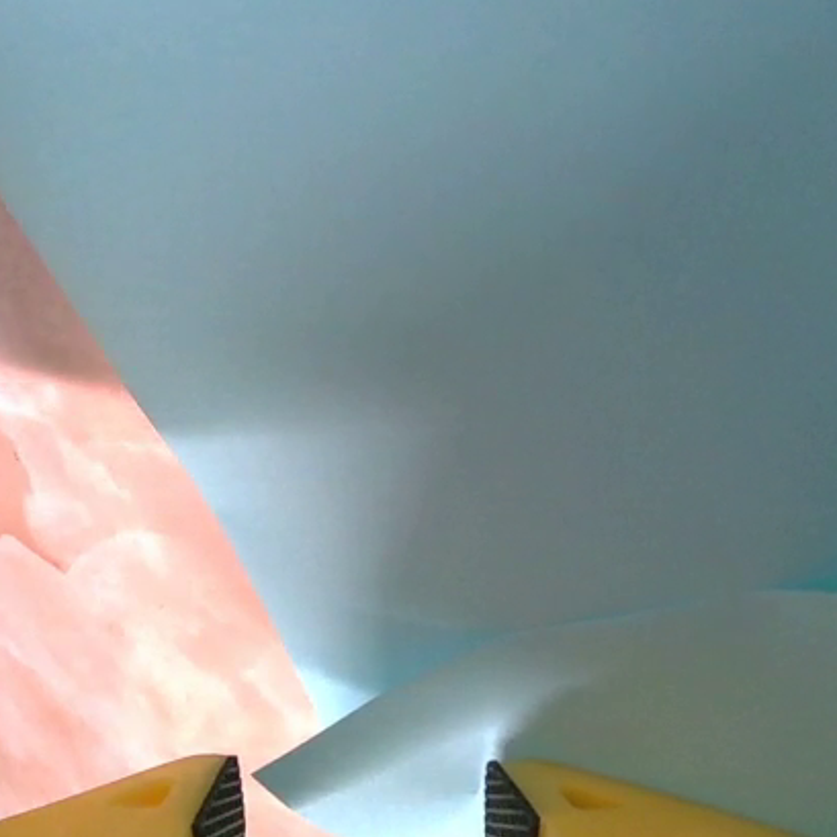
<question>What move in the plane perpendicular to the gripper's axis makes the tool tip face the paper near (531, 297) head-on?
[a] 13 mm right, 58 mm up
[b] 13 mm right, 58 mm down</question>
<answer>[a] 13 mm right, 58 mm up</answer>
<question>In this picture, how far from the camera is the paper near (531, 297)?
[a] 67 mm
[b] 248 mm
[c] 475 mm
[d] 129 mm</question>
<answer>[a] 67 mm</answer>
